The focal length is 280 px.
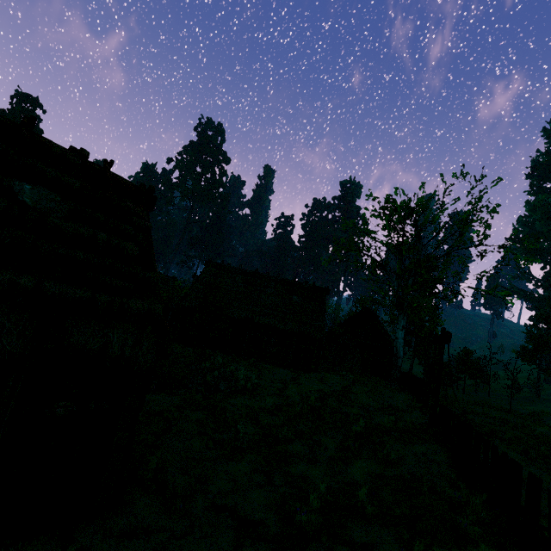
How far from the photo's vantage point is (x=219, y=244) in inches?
3137

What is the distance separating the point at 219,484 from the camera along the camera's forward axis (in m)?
6.80

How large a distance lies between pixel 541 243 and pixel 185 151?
94531 millimetres

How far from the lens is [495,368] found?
217 feet

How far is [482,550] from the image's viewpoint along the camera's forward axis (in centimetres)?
441

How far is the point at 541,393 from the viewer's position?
50.7 meters

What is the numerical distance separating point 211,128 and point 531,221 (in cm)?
8910

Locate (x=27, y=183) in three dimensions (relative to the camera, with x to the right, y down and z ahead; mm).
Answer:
(-5426, -2010, 6039)

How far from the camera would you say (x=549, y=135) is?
71625mm

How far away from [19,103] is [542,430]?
8678 centimetres

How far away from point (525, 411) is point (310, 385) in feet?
86.8

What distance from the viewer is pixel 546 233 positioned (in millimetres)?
63094

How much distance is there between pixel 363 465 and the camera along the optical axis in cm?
785

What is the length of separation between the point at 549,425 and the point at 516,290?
61973mm

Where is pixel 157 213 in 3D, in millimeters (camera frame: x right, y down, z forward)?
(-33965, -17791, 79625)

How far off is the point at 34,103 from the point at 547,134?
402 feet

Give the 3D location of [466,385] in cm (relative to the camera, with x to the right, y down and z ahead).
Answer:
(3733, 2149, 5394)

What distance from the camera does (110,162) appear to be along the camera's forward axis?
8836 mm
